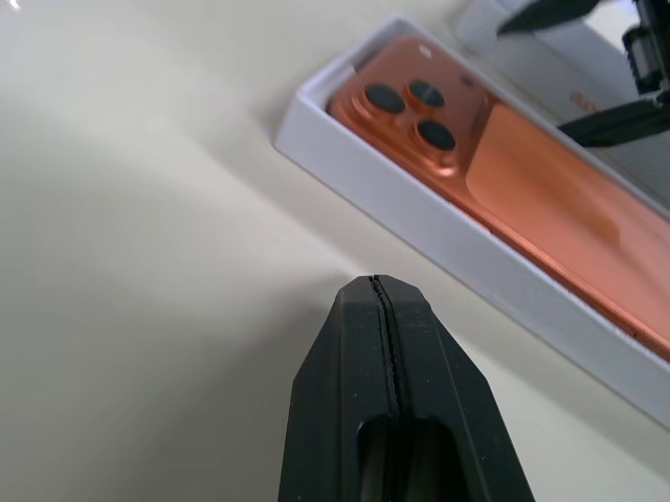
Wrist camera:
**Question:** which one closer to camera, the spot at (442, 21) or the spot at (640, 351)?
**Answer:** the spot at (640, 351)

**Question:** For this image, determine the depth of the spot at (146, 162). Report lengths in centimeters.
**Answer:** 11.1 centimetres

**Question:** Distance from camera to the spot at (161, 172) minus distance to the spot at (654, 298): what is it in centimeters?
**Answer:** -2.1 centimetres

